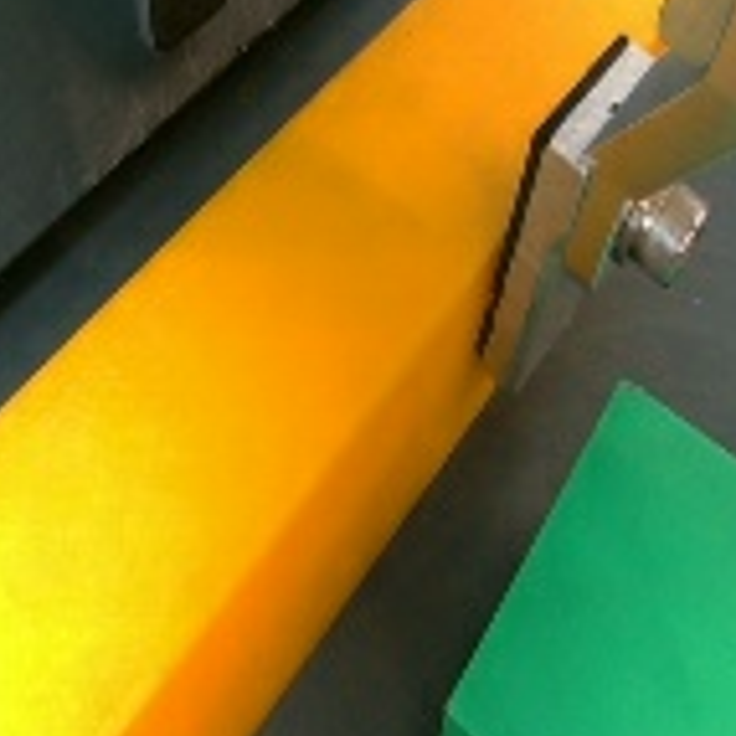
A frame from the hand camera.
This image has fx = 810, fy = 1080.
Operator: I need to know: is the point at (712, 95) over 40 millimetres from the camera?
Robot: yes
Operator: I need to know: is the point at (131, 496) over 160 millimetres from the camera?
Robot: no
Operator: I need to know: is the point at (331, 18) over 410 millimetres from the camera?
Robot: no
